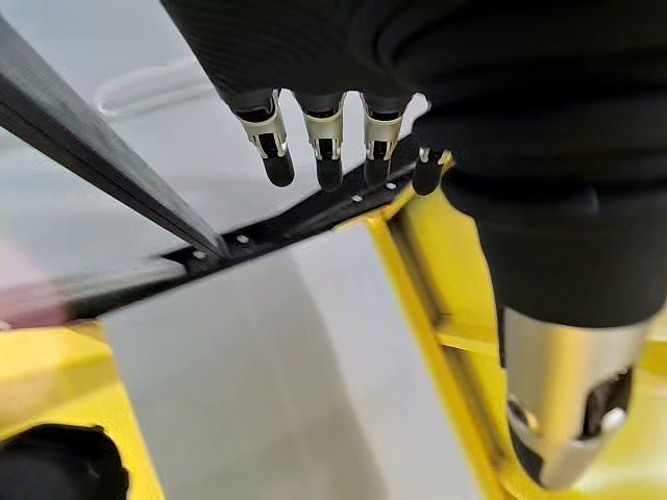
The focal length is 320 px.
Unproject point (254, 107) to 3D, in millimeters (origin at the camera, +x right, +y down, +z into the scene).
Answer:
(-30, -55, 112)

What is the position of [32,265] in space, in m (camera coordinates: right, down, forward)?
(-0.315, -0.004, 0.334)

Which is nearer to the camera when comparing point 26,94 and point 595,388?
point 595,388

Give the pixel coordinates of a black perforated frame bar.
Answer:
(124,168)

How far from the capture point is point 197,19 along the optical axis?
0.07 metres

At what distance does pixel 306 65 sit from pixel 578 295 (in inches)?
3.03

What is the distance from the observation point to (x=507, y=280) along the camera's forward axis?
0.07m

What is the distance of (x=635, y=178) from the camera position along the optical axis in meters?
0.05

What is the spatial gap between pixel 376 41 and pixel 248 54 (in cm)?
3.4

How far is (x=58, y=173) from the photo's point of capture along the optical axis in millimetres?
237

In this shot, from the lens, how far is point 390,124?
0.15m

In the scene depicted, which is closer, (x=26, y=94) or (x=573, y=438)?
(x=573, y=438)

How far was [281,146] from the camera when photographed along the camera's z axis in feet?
0.50

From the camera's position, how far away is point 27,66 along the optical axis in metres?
0.13

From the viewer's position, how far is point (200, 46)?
0.08 metres

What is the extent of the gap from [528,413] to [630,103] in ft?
0.21

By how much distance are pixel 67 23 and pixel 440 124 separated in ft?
0.68

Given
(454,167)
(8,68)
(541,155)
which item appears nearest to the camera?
(541,155)
